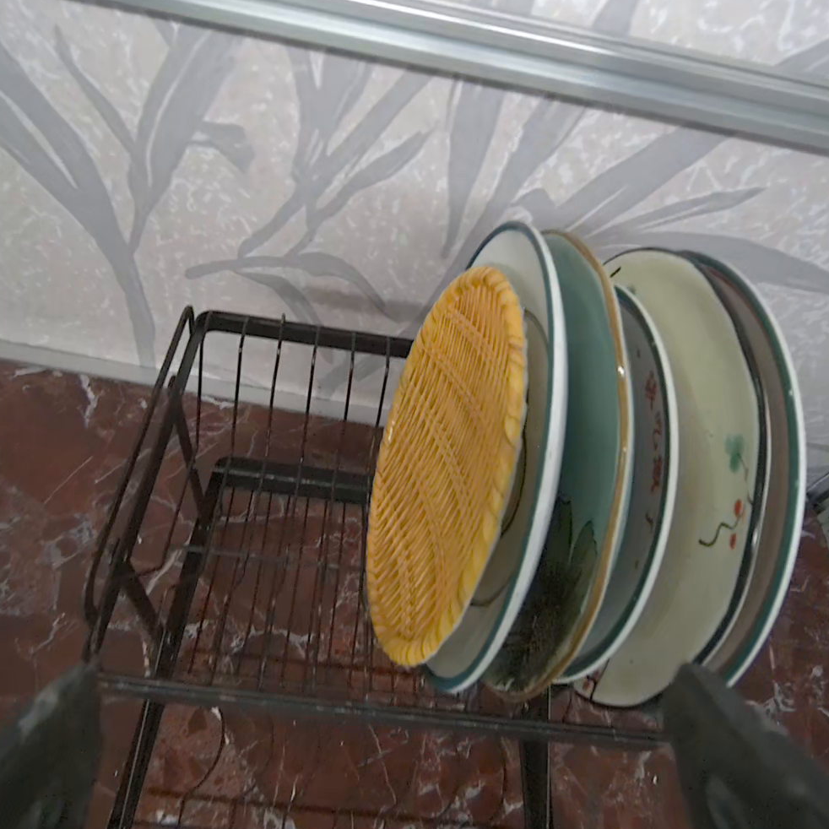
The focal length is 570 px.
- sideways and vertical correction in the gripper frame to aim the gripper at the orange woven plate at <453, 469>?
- 1.3 inches to the right, 2.8 inches down
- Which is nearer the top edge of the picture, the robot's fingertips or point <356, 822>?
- the robot's fingertips
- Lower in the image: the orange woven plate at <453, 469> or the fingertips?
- the fingertips
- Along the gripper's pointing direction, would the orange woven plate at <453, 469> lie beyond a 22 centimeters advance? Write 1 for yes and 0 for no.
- 0
